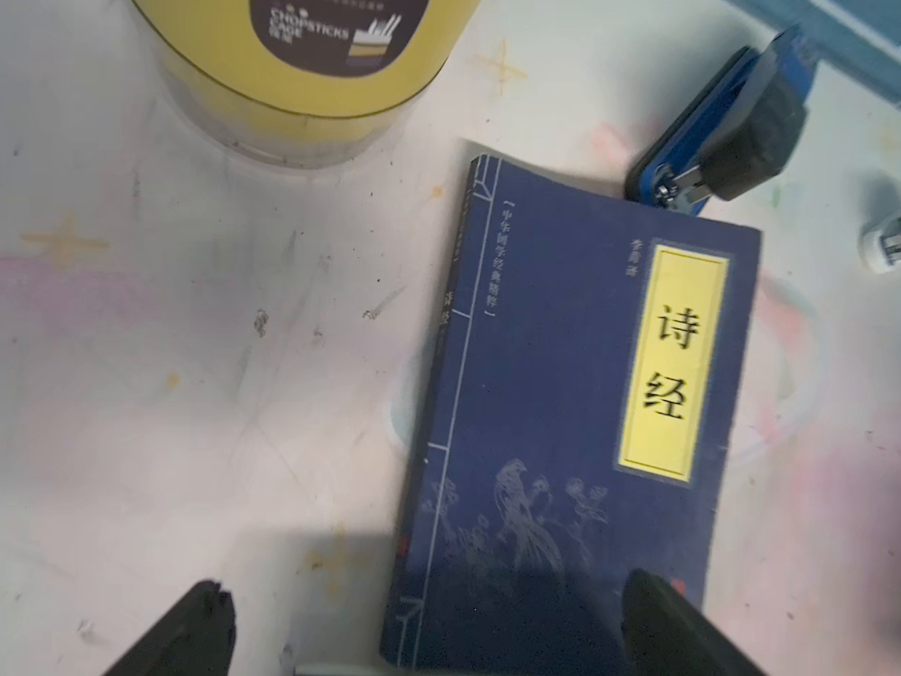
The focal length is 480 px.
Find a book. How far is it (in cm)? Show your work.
Position in the image: (596, 303)
Edges: (422, 407), (724, 458)
Apparent span = √((724 − 422)² + (458 − 407)²) = 306 px
Real span ≈ 12.9 cm
Distance from the camera = focal length × real span / apparent span = 480 × 12.9 / 306 = 20.2 cm
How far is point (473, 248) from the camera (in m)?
0.20
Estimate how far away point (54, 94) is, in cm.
16.2
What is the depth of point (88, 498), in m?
0.15
